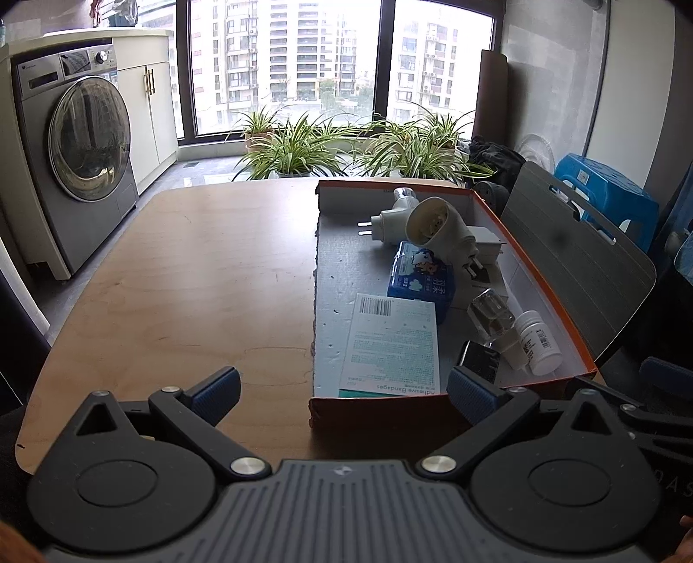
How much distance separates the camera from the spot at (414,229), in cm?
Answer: That's 30 centimetres.
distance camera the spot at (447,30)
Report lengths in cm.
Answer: 136 centimetres or so.
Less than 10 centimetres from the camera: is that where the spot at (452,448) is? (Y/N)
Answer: Y.
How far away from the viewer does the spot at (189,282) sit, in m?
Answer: I'd estimate 0.32 metres.
